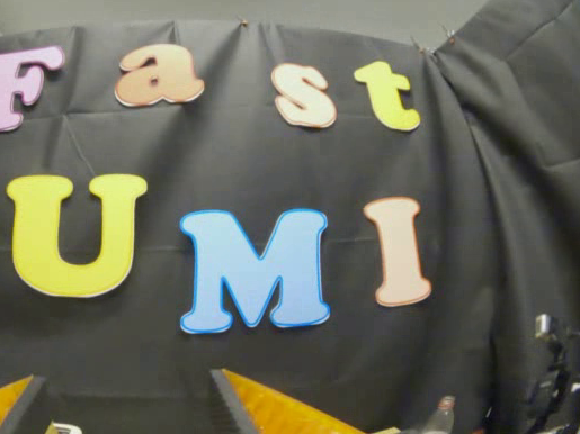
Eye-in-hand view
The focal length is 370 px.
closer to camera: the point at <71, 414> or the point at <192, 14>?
point at <71, 414>
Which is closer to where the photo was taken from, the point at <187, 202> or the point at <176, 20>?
point at <187, 202>
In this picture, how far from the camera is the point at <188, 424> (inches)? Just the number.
29.2
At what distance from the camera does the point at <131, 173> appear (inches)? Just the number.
32.4
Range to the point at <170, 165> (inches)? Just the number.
33.8
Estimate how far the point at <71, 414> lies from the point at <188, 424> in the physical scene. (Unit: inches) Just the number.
11.8
